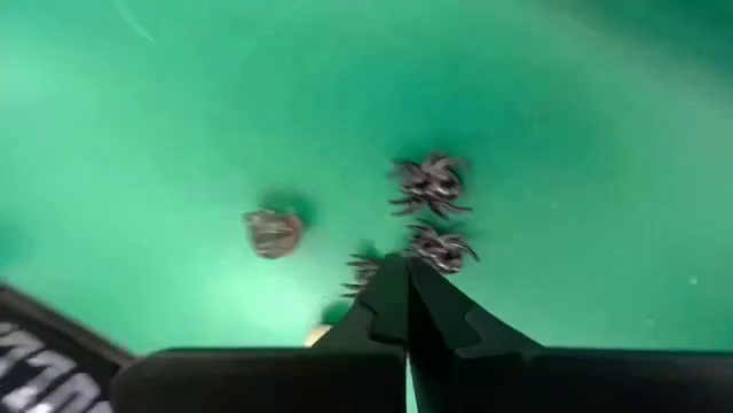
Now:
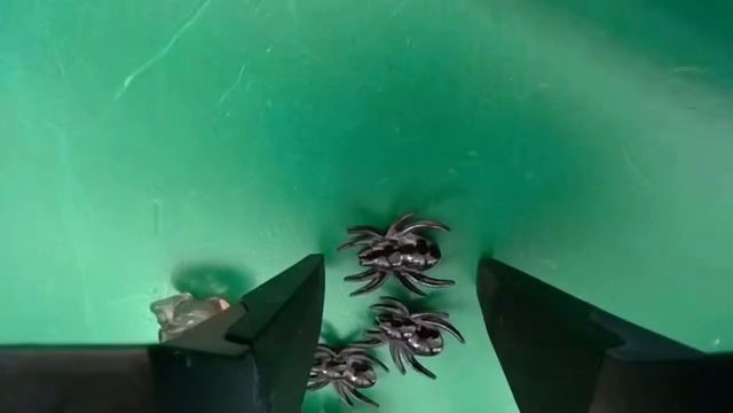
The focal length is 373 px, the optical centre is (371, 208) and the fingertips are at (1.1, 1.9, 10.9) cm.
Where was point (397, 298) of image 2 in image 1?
[427, 222]
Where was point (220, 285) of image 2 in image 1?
[294, 208]
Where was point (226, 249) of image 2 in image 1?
[296, 177]
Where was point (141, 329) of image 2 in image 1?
[233, 232]
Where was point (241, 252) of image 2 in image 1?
[308, 181]
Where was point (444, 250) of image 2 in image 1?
[467, 183]
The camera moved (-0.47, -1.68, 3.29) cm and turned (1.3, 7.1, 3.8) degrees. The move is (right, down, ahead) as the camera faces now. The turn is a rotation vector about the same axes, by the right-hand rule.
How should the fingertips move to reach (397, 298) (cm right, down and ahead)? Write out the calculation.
In image 1: (427, 222)
Lens distortion: small
Corrected for the turn = (427, 222) rotated by (-1.3, -7.1, -3.8) degrees = (382, 228)
Parallax in y = 228 − 298 = -70 px
Pixels from centre = 228 − 208 = 20 px
Depth = (focal length × move down − pixels from centre × move ahead) ÷ parallax = (373 × (-1.68) − 20 × 3.29) ÷ (-70) = (-626.64 − 65.8) ÷ (-70) = -692.44 ÷ (-70) = 9.9 cm
Right of the camera = (x − centre x) × depth ÷ focal length = (397 − 371) × 9.9 ÷ 373 = 0.7 cm
Down from the camera = (y − centre y) × depth ÷ focal length = (298 − 208) × 9.9 ÷ 373 = 2.4 cm
From the fingertips = (right, down, depth) − fingertips = (0.7, 2.4, 9.9) − (1.1, 1.9, 10.9) = (-0.4, 0.5, -1.0) cm
Between the fingers? yes
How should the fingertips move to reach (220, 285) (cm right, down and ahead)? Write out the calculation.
In image 1: (294, 208)
Lens distortion: small
Corrected for the turn = (294, 208) rotated by (-1.3, -7.1, -3.8) degrees = (245, 223)
Parallax in y = 223 − 285 = -62 px
Pixels from centre = 223 − 208 = 15 px
Depth = (focal length × move down − pixels from centre × move ahead) ÷ parallax = (373 × (-1.68) − 15 × 3.29) ÷ (-62) = (-626.64 − 49.35) ÷ (-62) = -675.99 ÷ (-62) = 10.9 cm
Right of the camera = (x − centre x) × depth ÷ focal length = (220 − 371) × 10.9 ÷ 373 = -4.4 cm
Down from the camera = (y − centre y) × depth ÷ focal length = (285 − 208) × 10.9 ÷ 373 = 2.3 cm
From the fingertips = (right, down, depth) − fingertips = (-4.4, 2.3, 10.9) − (1.1, 1.9, 10.9) = (-5.5, 0.4, 0.0) cm
Between the fingers? no
